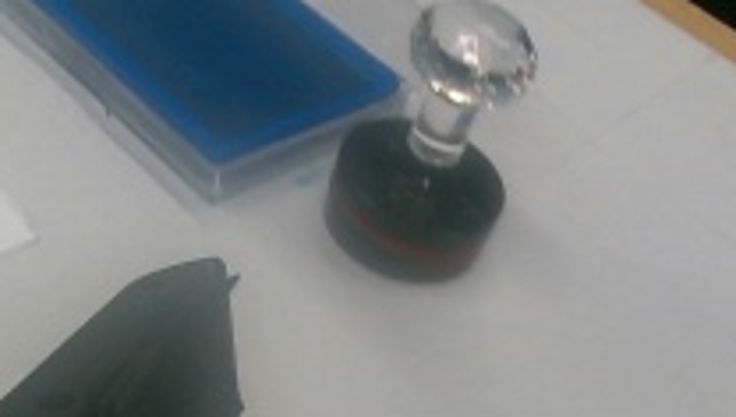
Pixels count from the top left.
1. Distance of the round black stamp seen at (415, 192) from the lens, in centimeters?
about 22.2 cm
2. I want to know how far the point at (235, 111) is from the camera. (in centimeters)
about 24.6 cm
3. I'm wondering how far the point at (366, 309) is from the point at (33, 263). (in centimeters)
about 8.7 cm
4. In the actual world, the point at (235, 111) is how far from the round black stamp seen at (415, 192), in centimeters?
about 6.4 cm
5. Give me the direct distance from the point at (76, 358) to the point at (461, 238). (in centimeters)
about 15.6 cm
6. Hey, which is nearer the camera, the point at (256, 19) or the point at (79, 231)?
the point at (79, 231)
